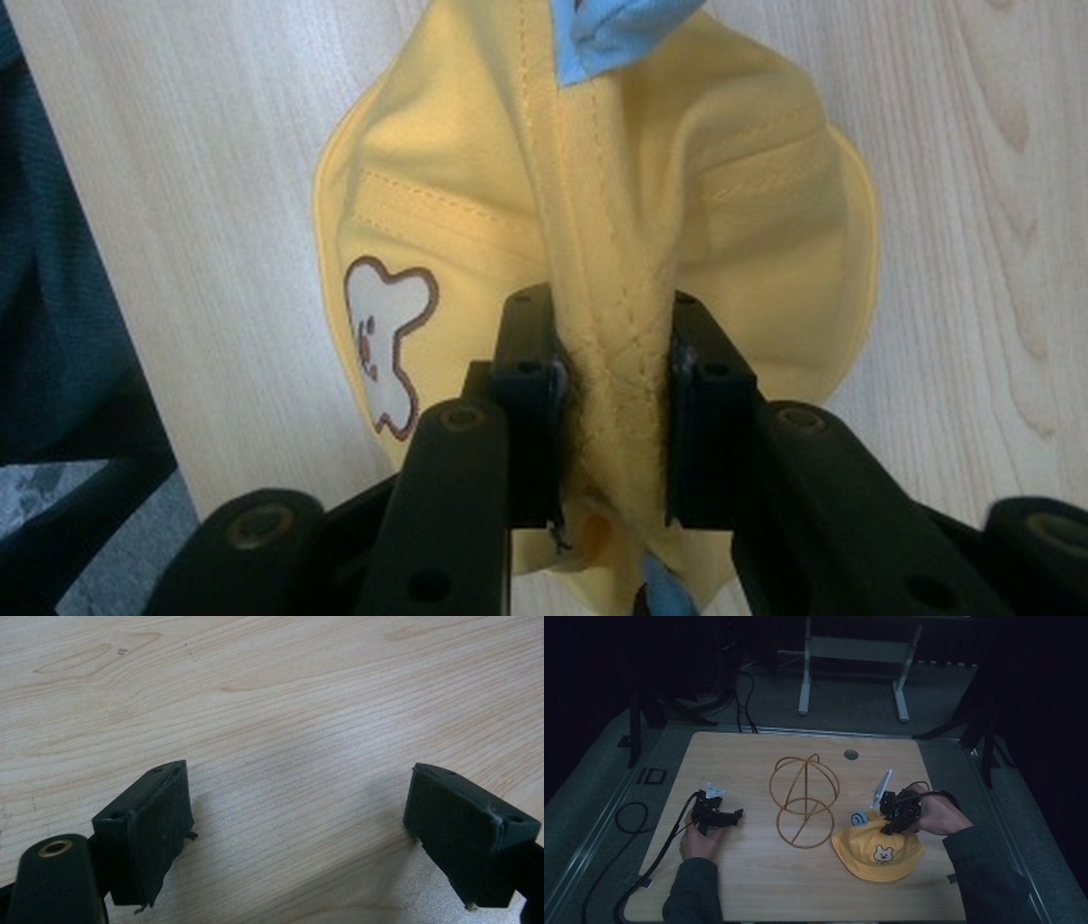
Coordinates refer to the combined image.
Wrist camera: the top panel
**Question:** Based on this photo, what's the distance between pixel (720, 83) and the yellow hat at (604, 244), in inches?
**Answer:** 1.6 inches

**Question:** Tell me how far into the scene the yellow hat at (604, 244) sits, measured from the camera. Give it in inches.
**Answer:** 3.1 inches

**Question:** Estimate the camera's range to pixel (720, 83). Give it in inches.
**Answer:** 3.7 inches

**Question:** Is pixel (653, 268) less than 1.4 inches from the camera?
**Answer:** Nope

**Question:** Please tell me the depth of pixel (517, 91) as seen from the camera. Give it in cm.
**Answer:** 8.2 centimetres

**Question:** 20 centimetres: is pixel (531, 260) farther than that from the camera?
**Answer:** Nope

